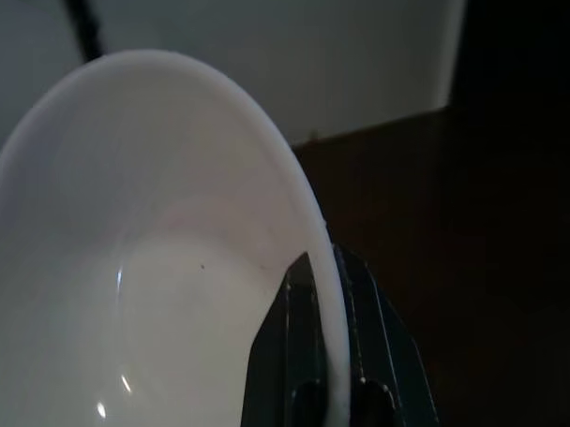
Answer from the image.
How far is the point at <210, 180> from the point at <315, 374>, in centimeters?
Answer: ~7.3 centimeters
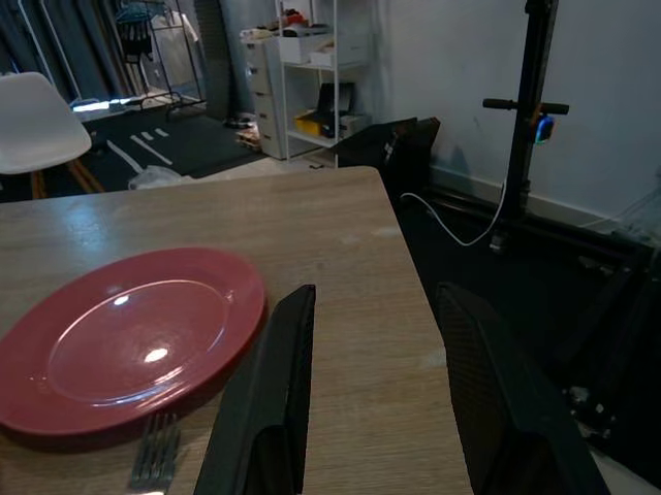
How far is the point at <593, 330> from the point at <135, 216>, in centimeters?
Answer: ~97.0 centimeters
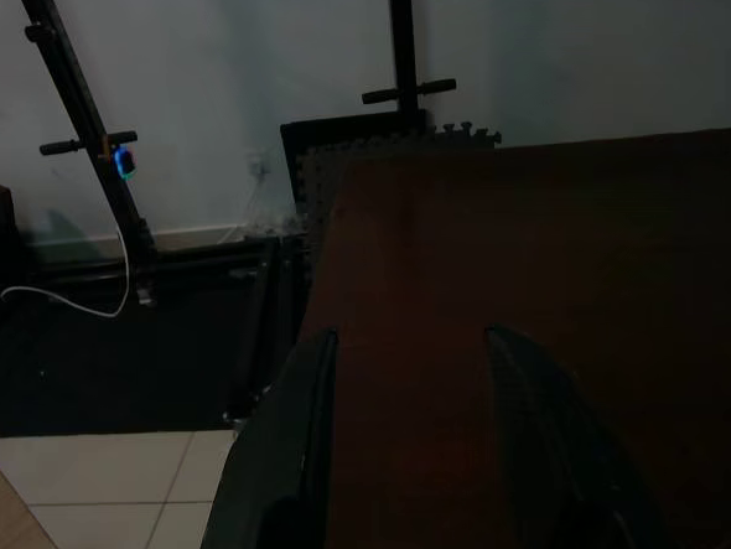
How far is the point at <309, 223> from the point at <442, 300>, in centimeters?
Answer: ~102.2 centimeters
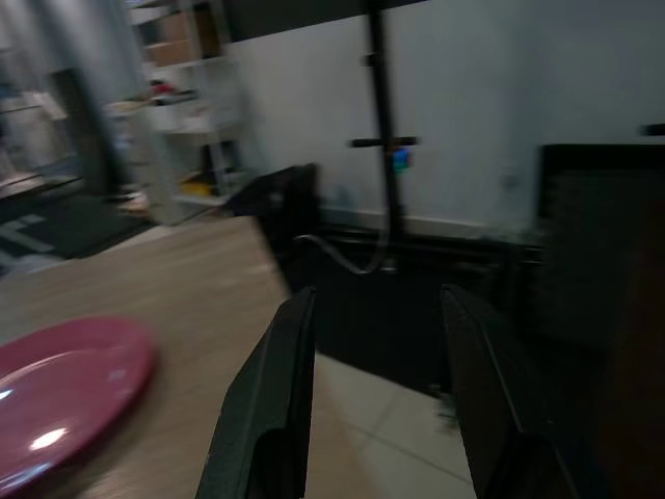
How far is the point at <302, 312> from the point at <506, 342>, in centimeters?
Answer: ~4.1 centimeters
